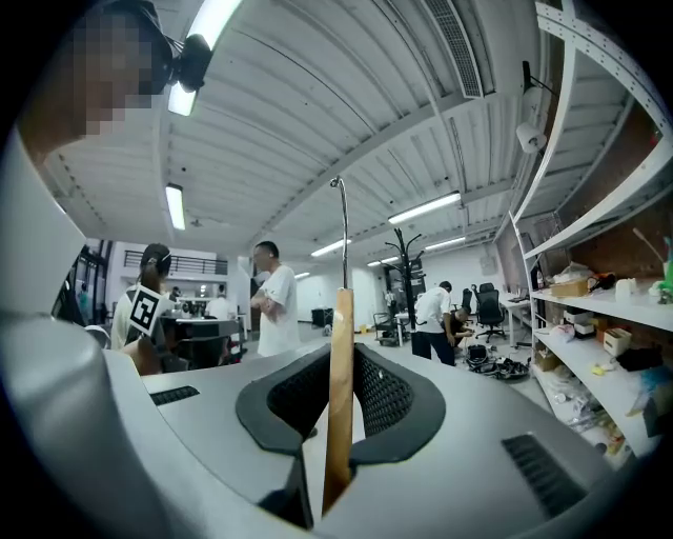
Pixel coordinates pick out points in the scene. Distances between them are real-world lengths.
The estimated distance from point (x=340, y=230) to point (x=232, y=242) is 2.9 m.
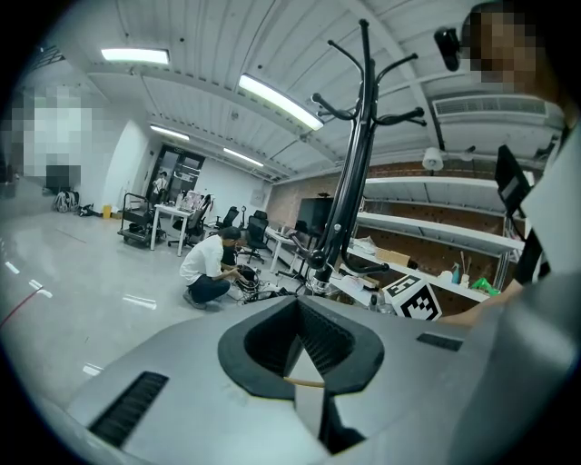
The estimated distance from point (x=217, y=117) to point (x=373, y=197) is 3.6 m.
